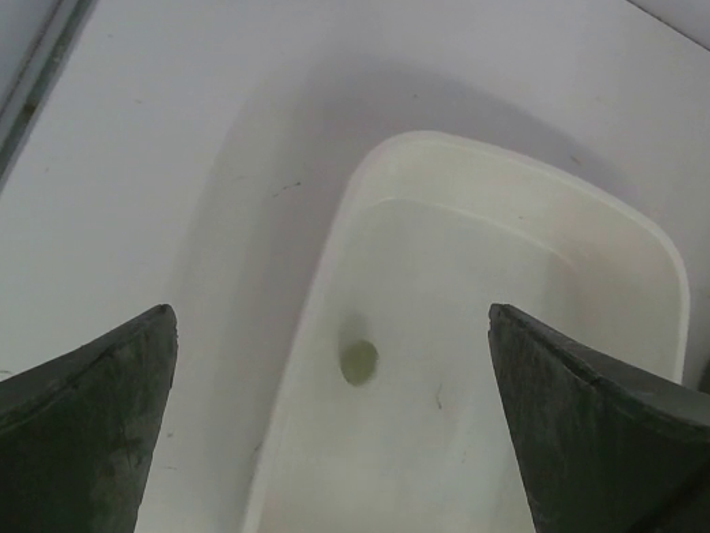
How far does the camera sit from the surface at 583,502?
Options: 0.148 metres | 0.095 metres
0.095 metres
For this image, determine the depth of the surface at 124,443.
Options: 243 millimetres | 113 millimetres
113 millimetres
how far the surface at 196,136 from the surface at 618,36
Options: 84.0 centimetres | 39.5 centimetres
39.5 centimetres
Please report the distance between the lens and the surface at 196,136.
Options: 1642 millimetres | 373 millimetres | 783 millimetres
373 millimetres
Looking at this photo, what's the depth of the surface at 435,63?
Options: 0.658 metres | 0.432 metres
0.432 metres
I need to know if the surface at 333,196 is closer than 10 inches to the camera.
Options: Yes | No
No
